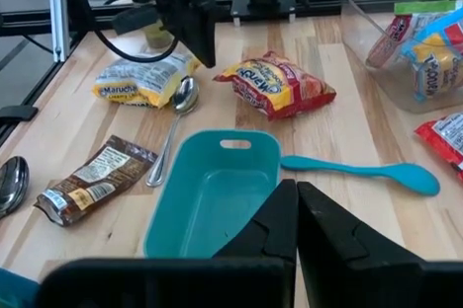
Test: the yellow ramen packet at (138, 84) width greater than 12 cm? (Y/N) N
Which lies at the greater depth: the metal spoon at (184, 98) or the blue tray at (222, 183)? the metal spoon
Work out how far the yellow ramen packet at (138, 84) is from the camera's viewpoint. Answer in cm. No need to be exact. roughly 45 cm
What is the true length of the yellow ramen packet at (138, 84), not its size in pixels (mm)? roughly 135 mm
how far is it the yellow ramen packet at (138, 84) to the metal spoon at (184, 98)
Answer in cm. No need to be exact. roughly 6 cm
